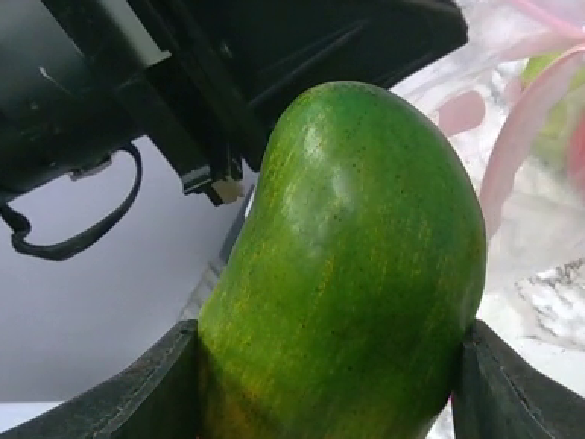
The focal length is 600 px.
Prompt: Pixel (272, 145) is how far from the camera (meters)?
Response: Its depth is about 0.122 m.

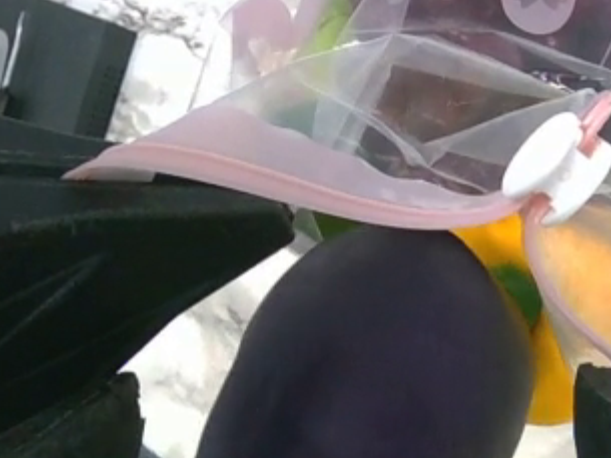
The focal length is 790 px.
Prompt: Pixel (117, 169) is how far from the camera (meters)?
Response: Its depth is about 0.133 m.

